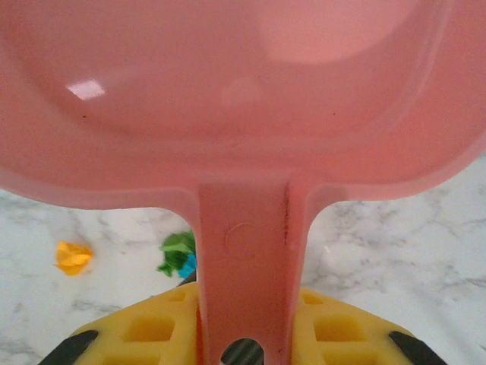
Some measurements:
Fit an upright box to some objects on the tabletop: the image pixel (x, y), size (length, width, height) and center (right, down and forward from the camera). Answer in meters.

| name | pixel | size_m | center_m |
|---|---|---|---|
| orange crumpled paper | [71, 258] | [0.044, 0.037, 0.018] | [-0.210, 0.095, 0.367] |

